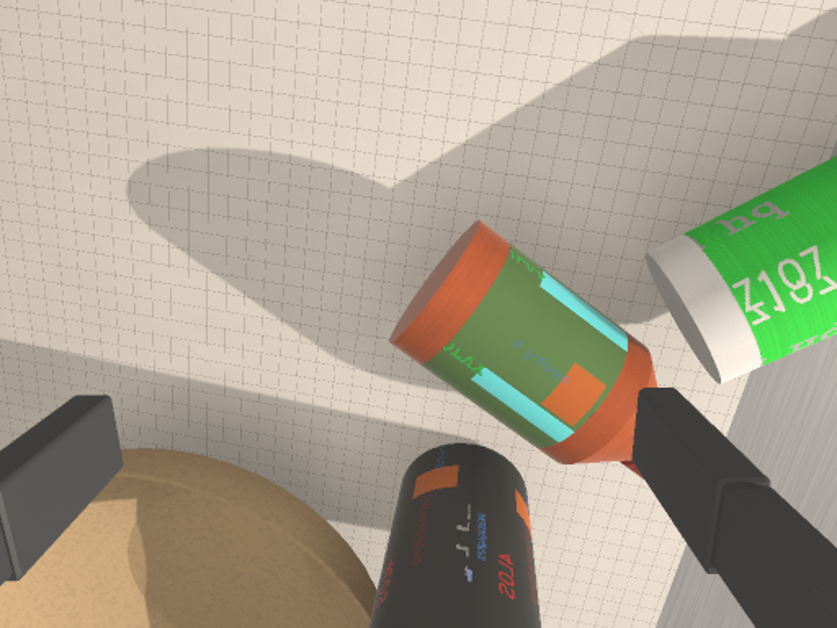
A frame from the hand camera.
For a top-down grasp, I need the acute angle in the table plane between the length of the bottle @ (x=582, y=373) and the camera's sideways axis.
36 degrees.
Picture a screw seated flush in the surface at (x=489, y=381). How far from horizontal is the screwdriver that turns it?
70 degrees.
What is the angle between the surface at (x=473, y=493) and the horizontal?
90 degrees.
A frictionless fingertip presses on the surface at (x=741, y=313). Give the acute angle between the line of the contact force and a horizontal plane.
79 degrees.
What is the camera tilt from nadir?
21 degrees.
